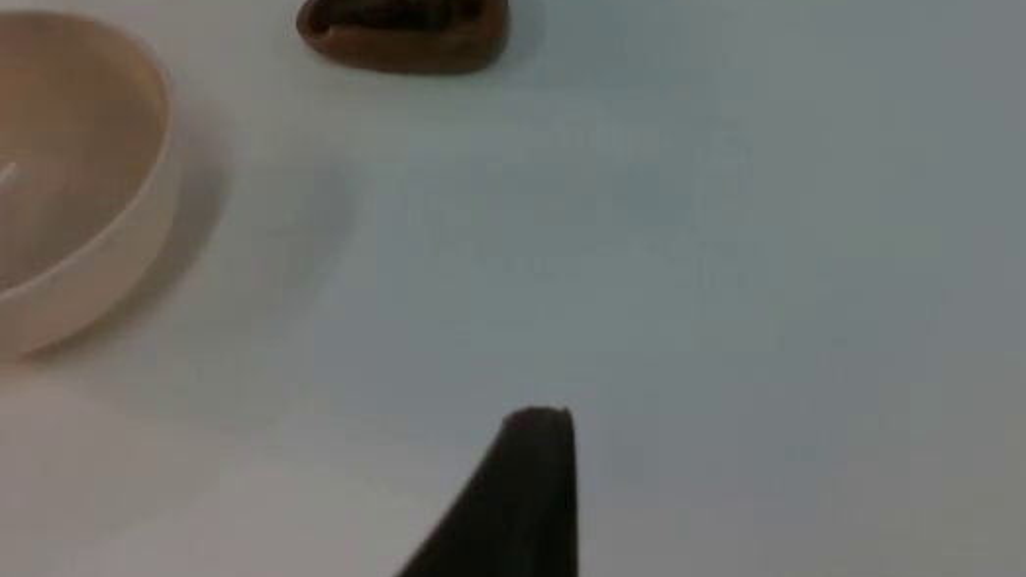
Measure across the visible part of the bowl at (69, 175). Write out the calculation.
Actual size ≈ 12.2 cm
Opposite edges: (91, 18), (91, 324)
Apparent size = 324 − 18 = 306 px
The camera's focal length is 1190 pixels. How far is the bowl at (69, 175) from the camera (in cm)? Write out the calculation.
Depth = focal length × actual size ÷ apparent size = 1190 × 12.2 ÷ 306 = 47.4 cm
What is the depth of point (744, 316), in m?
0.450
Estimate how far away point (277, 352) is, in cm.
44.8
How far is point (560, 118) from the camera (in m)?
0.520
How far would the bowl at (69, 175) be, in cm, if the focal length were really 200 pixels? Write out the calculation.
Depth = focal length × actual size ÷ apparent size = 200 × 12.2 ÷ 306 = 8.0 cm
